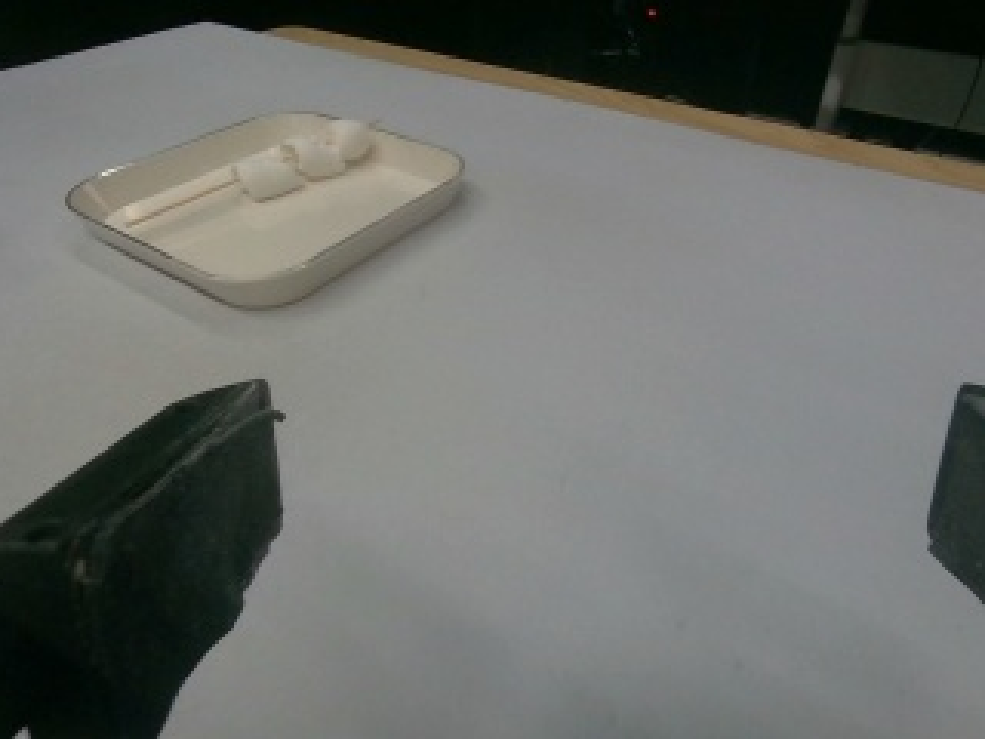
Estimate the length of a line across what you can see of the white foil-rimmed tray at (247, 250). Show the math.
Physical span ≈ 15.8 cm
Edges: (135, 258), (440, 150)
Span in the image = √((440 − 135)² + (258 − 150)²) = 324 px
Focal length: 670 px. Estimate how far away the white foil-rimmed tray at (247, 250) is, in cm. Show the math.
Distance = focal length × physical span / span in the image = 670 × 15.8 / 324 = 32.7 cm
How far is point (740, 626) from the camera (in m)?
0.171
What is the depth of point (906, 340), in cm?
26.2
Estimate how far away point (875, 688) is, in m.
0.159
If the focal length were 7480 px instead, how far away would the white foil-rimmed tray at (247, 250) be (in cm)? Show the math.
Distance = focal length × physical span / span in the image = 7480 × 15.8 / 324 = 364.8 cm
